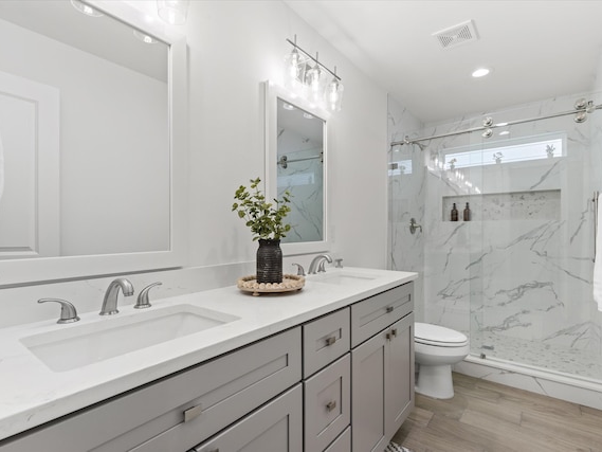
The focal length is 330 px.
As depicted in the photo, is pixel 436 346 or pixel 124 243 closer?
pixel 124 243

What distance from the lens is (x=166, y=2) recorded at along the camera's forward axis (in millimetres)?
1192

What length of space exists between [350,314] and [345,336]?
0.28 ft

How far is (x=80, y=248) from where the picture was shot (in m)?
1.03

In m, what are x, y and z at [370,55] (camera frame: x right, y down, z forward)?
(0.51, -1.25, 2.39)

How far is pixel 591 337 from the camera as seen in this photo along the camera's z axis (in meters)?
2.66

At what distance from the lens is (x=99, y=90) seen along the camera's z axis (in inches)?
43.3

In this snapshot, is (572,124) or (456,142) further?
(456,142)

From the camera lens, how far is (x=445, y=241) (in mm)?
3402

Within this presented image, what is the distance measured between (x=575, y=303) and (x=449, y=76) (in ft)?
7.10

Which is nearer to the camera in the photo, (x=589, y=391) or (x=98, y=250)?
(x=98, y=250)

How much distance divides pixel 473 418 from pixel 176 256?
209 cm

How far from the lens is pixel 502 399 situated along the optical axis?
232 centimetres

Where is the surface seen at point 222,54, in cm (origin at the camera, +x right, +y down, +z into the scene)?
(-36, -78, 149)

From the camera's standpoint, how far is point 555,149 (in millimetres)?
2833

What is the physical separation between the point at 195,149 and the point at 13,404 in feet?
3.42

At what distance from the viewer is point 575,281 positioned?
108 inches

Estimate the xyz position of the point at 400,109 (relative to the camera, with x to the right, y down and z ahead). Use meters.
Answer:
(0.98, -1.14, 3.21)

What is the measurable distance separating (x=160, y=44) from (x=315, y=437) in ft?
5.04

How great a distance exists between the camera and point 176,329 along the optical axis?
112cm

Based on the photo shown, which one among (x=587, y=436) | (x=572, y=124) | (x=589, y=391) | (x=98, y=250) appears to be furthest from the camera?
(x=572, y=124)

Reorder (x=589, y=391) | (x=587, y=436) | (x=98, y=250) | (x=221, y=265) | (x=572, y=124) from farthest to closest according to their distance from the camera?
1. (x=572, y=124)
2. (x=589, y=391)
3. (x=587, y=436)
4. (x=221, y=265)
5. (x=98, y=250)

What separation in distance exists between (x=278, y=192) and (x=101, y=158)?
0.87 metres
